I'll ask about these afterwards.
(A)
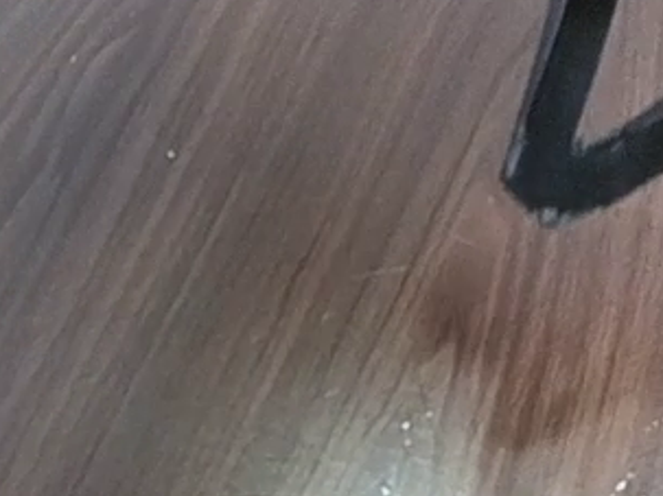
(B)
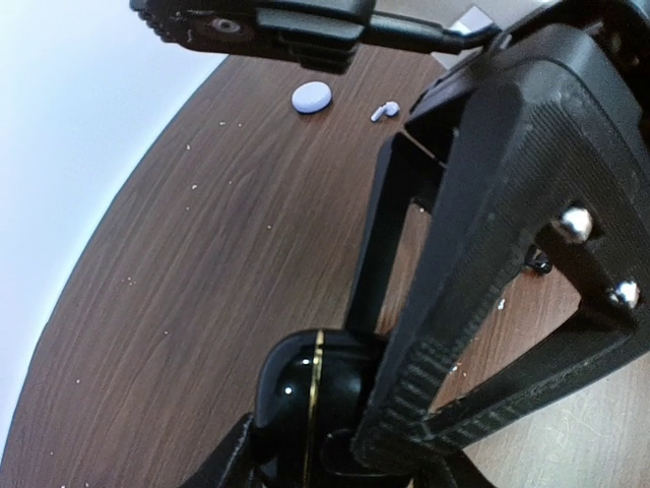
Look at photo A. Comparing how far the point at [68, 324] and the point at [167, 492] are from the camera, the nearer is the point at [167, 492].
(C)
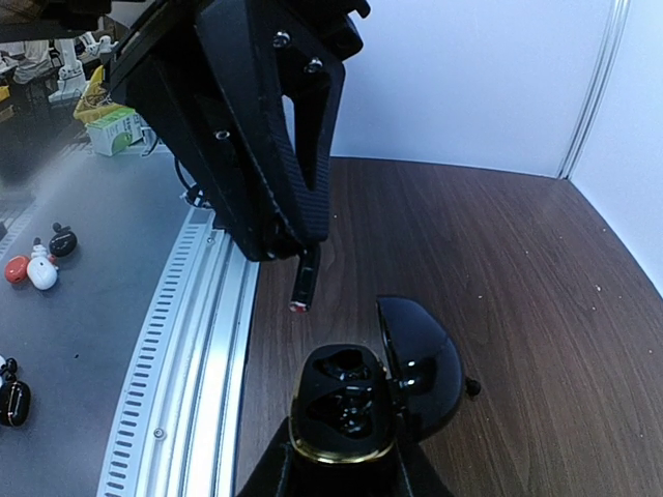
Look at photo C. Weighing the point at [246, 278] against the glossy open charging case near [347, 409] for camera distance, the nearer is the glossy open charging case near [347, 409].
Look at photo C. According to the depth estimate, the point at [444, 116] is 693 mm from the camera.
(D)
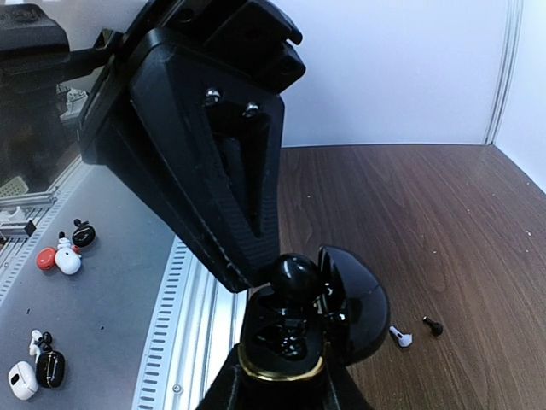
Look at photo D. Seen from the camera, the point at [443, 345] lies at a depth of 286 mm.
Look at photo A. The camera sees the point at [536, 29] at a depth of 310 mm.
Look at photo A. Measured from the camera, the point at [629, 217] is 258 mm away.
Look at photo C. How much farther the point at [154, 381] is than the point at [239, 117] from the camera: 220 mm.
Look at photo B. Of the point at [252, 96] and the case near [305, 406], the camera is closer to the case near [305, 406].
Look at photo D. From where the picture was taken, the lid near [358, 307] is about 79 mm away.
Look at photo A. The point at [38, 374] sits 257 mm from the camera.
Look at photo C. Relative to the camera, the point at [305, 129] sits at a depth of 118 mm.
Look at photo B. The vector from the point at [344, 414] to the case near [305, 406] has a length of 9 mm.
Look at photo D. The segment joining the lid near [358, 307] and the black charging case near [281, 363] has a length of 29 mm.
